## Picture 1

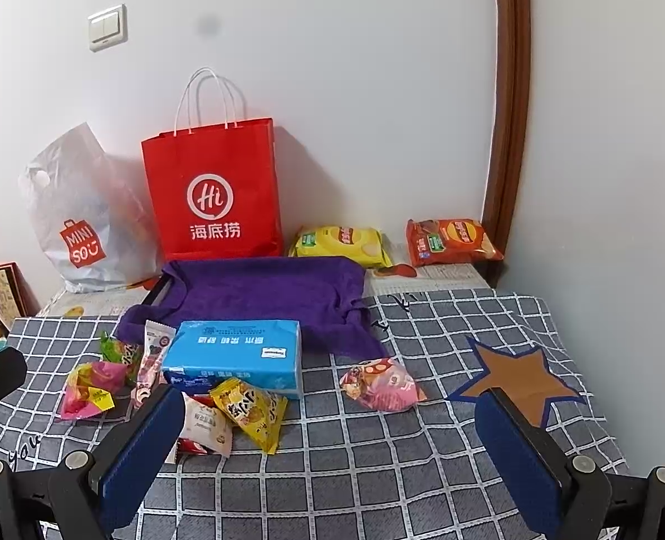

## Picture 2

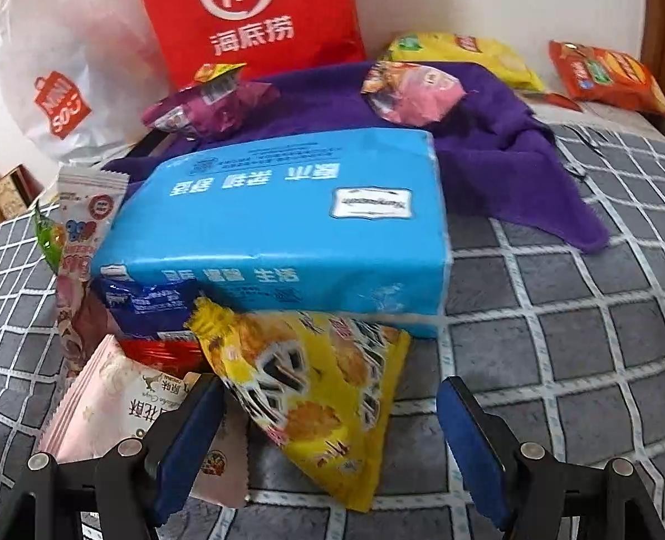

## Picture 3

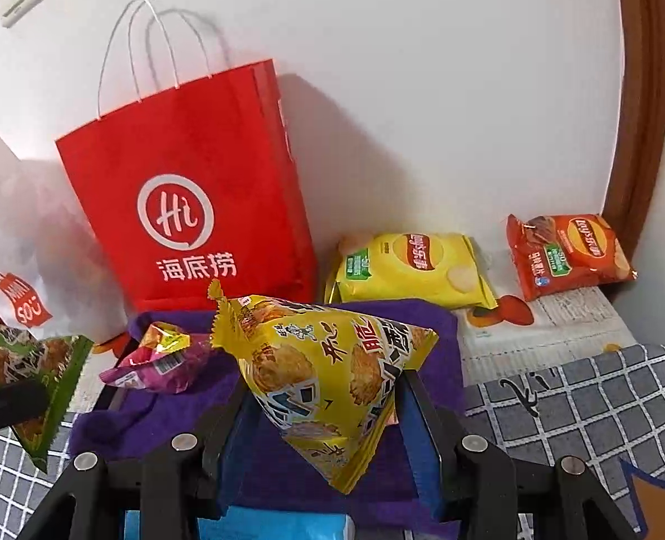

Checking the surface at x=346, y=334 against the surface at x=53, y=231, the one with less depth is the surface at x=346, y=334.
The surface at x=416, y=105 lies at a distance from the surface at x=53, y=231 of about 0.451 meters.
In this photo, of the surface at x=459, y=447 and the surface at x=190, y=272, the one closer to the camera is the surface at x=459, y=447.
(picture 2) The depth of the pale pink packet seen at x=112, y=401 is 0.090 meters.
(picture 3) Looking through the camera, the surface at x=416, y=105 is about 0.349 meters away.
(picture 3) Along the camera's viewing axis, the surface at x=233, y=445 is 0.077 meters out.
